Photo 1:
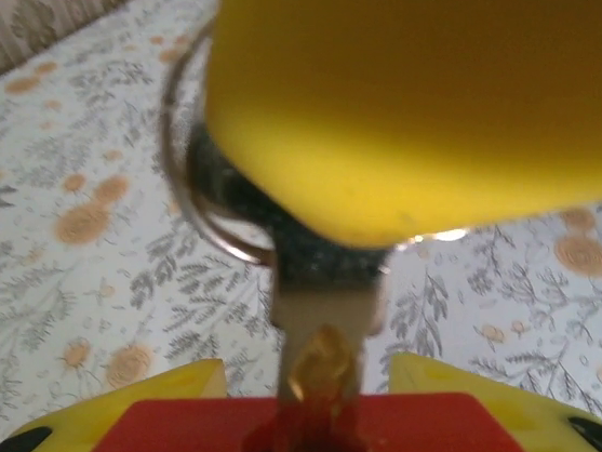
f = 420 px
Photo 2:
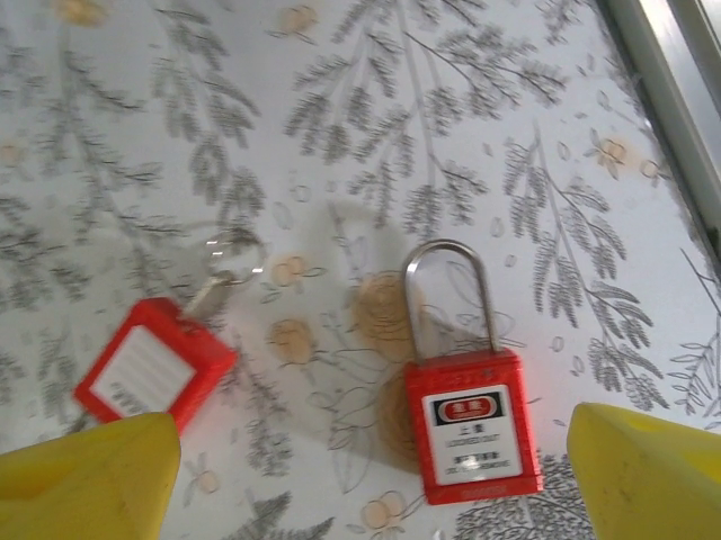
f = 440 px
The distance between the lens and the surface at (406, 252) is 6.5 in.
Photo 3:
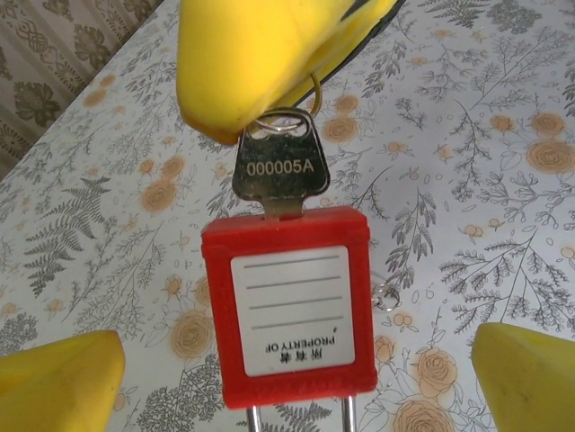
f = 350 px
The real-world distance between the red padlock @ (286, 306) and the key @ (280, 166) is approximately 1.3 in.
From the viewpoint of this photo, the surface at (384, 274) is 11.6 in away.
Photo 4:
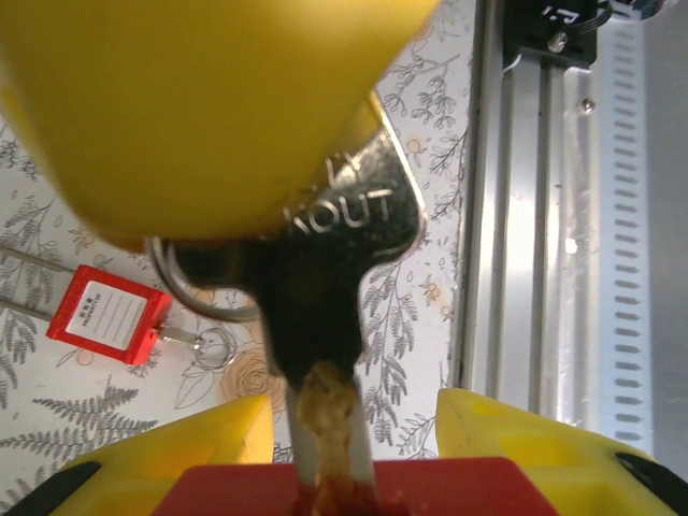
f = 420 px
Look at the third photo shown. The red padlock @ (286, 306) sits 3.2 in from the camera.
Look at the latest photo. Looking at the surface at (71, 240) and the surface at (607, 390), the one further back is the surface at (607, 390).
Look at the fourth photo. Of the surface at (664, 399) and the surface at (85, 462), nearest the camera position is the surface at (85, 462).
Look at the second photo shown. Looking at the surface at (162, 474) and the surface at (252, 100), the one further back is the surface at (252, 100).
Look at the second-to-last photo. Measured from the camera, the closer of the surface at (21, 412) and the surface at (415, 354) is the surface at (21, 412).
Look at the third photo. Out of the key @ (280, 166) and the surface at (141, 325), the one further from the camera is the surface at (141, 325).
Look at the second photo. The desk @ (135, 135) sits 7.0 in from the camera.
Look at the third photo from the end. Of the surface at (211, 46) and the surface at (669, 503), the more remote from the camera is the surface at (211, 46).
